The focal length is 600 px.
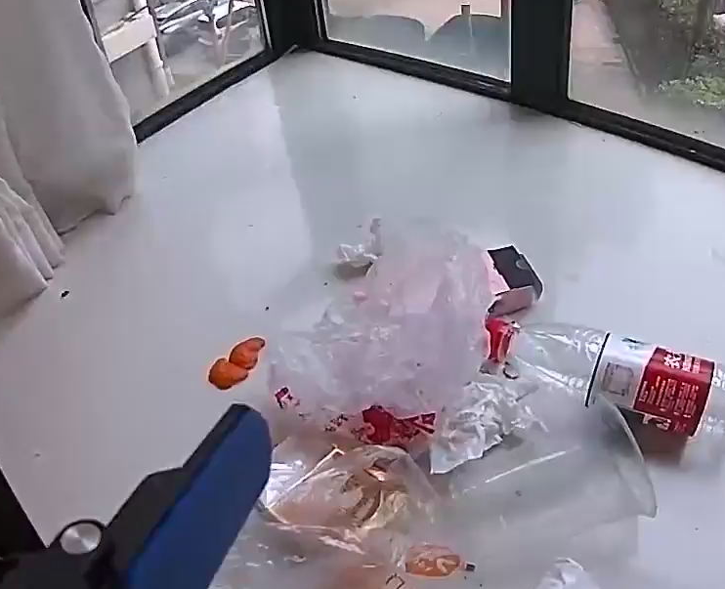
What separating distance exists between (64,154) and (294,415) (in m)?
0.48

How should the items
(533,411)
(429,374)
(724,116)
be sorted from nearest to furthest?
(429,374) → (533,411) → (724,116)

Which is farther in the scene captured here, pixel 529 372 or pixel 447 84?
pixel 447 84

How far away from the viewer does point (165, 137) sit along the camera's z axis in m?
0.89

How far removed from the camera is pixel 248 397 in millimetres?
530

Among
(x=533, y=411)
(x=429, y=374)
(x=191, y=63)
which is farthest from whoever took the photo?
(x=191, y=63)

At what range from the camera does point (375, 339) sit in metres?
0.43

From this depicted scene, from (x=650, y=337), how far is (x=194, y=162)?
0.64 metres

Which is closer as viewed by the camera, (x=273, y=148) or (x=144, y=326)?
(x=144, y=326)

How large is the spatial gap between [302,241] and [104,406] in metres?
0.28

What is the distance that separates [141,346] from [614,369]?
1.494ft

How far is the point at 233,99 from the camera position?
94.4 centimetres

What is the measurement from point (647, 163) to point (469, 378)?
0.43m

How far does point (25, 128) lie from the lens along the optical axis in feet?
2.07

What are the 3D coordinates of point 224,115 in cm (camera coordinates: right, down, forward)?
(-23.0, -27.5, 90.9)

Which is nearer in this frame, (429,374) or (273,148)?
(429,374)

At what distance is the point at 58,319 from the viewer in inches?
25.37

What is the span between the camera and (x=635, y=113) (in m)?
0.70

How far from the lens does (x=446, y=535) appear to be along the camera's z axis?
1.349 ft

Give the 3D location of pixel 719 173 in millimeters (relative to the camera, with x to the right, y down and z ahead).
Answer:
(432, -147, 626)

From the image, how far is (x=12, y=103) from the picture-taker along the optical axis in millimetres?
600

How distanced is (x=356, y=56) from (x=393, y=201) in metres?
0.41

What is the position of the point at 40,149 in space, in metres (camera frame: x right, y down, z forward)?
(-0.416, -0.165, 0.661)
